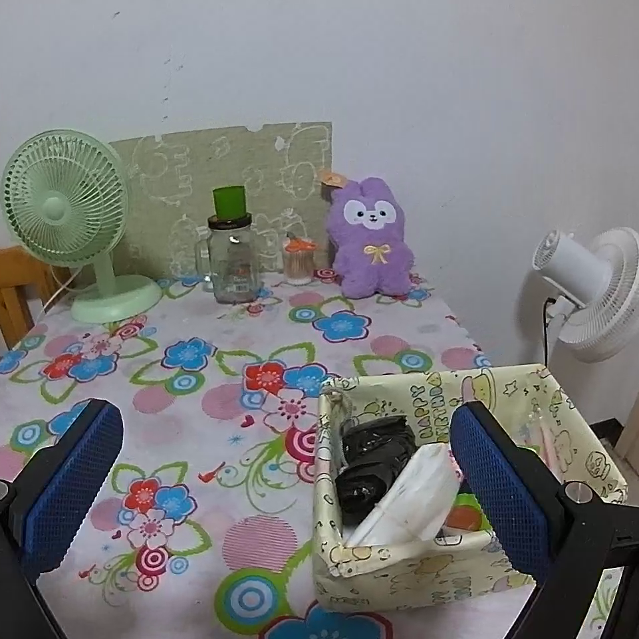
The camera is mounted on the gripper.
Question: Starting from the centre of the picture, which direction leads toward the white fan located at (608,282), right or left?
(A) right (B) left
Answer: A

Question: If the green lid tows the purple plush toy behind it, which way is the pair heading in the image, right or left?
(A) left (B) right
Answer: A

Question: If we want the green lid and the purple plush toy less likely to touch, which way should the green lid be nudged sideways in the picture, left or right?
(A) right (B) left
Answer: B

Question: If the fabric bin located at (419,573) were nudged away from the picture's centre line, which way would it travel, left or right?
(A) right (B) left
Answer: A

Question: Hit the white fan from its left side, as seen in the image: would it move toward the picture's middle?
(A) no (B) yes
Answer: A

